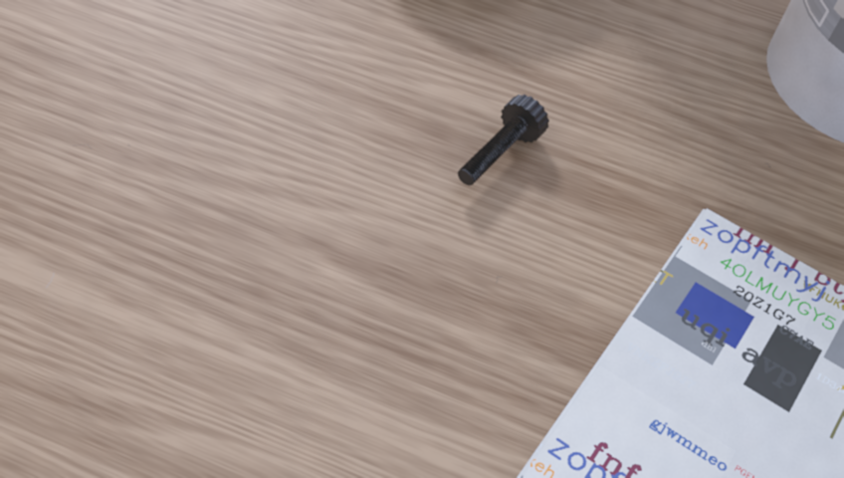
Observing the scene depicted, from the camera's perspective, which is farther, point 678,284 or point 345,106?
point 345,106

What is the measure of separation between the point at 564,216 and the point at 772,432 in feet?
0.372

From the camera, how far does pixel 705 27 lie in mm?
466

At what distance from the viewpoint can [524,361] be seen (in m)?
0.355

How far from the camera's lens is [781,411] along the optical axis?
0.335 metres

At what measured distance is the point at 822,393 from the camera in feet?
1.116

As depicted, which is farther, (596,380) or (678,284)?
(678,284)

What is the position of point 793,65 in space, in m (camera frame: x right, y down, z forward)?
(0.159, -0.075, 0.431)

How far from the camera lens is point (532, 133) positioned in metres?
0.407

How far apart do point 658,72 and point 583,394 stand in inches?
6.98

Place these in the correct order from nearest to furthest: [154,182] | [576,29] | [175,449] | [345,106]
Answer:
[175,449], [154,182], [345,106], [576,29]

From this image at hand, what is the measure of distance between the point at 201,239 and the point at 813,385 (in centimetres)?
22.3

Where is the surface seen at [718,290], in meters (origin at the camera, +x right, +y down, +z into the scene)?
(0.106, 0.018, 0.361)

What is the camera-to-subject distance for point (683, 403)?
33.3 cm

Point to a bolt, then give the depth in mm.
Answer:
[516, 127], 402 mm

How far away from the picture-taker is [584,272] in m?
0.379

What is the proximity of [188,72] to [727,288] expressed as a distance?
233 mm

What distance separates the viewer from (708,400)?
33.5 cm
